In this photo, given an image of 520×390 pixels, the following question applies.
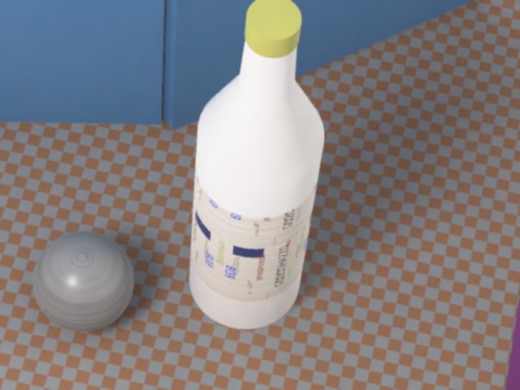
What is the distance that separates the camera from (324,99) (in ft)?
4.269

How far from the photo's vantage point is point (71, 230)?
123.2 cm

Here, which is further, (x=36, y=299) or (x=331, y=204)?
(x=331, y=204)

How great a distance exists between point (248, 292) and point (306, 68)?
8.65 inches

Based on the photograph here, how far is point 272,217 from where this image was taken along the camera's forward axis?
1.074 m

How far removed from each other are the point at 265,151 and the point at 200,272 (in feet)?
0.542

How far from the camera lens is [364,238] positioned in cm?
124.3

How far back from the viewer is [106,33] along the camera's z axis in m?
1.185

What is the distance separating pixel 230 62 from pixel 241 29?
0.117ft

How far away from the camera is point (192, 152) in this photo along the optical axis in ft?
4.170

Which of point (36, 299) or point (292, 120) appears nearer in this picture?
point (292, 120)

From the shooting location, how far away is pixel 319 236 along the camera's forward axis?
124.1cm

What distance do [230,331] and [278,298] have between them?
0.046m

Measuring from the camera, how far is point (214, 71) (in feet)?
4.065

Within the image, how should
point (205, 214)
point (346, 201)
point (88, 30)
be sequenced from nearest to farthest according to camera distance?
point (205, 214) < point (88, 30) < point (346, 201)

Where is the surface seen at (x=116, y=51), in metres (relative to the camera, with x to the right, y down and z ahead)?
(-0.097, -0.097, 1.203)

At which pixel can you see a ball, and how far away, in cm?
(83,281), 114.1 cm

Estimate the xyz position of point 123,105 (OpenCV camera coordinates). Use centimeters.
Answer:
(-9.7, -6.4, 125.9)
